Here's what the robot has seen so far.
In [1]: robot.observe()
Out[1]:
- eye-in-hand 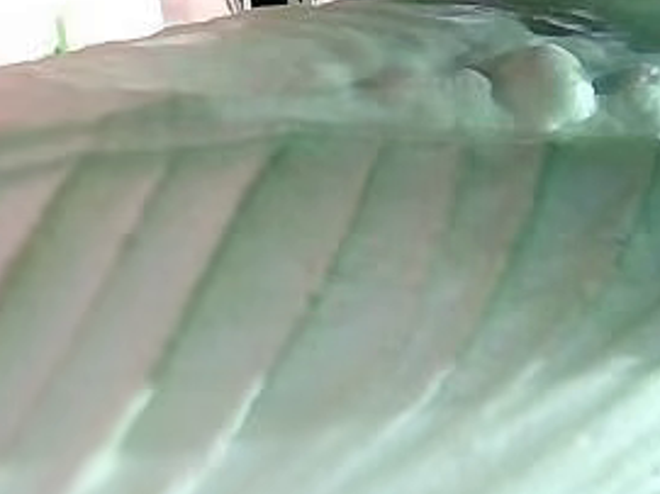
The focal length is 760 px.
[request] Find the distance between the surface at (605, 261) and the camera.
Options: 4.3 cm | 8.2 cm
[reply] 8.2 cm
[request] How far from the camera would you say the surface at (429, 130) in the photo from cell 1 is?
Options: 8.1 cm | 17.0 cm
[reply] 8.1 cm
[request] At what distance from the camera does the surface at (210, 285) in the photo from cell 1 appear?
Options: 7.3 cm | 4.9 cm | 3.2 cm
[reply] 7.3 cm
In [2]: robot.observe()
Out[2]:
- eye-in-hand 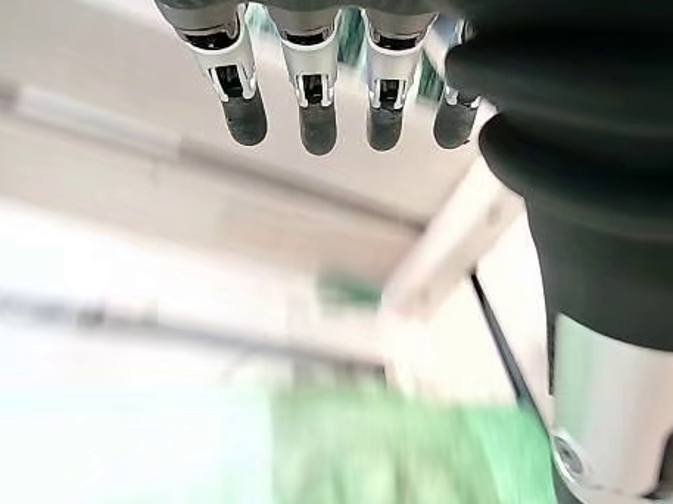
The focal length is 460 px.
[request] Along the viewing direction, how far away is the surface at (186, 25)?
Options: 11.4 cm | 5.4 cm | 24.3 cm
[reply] 11.4 cm
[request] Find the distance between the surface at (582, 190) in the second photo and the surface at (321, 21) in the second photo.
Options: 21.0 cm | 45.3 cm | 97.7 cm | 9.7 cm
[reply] 9.7 cm
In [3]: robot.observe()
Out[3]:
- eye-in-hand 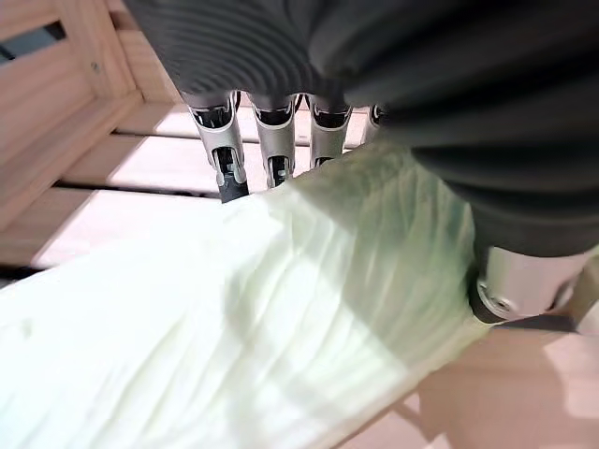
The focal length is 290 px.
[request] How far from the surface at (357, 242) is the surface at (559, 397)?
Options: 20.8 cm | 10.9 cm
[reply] 10.9 cm
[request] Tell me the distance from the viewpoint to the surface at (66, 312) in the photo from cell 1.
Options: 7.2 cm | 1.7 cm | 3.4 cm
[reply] 7.2 cm
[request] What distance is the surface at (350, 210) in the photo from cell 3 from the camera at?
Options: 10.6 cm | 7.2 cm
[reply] 10.6 cm
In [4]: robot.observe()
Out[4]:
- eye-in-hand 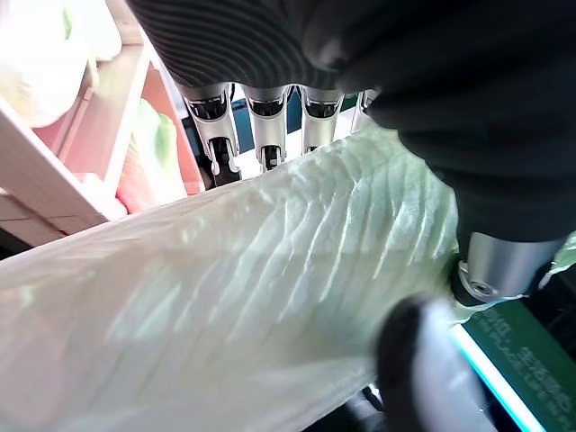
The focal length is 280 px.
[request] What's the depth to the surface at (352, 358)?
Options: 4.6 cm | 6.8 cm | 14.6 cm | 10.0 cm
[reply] 10.0 cm
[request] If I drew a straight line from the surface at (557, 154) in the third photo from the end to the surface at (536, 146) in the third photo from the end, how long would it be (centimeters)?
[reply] 0.3 cm
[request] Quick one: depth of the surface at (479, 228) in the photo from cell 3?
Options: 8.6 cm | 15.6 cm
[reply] 8.6 cm
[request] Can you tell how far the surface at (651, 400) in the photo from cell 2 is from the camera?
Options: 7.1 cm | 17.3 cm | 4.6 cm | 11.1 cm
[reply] 7.1 cm
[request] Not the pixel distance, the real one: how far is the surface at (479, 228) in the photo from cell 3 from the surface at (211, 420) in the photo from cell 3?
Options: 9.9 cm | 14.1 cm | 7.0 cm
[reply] 9.9 cm
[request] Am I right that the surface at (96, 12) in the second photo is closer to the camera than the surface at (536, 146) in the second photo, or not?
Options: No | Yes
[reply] No
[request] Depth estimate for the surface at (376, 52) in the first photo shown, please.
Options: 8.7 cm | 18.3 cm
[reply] 8.7 cm
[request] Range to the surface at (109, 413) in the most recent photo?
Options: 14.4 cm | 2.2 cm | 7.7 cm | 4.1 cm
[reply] 7.7 cm
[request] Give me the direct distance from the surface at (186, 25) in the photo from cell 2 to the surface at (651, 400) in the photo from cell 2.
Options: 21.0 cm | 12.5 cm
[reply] 12.5 cm
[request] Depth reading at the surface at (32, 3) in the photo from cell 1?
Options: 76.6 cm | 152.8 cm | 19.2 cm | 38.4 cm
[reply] 38.4 cm
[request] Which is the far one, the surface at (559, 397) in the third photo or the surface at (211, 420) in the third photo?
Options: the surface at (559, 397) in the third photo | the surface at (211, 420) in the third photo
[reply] the surface at (559, 397) in the third photo
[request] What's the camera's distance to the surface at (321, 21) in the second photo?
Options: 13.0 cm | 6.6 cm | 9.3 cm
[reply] 13.0 cm
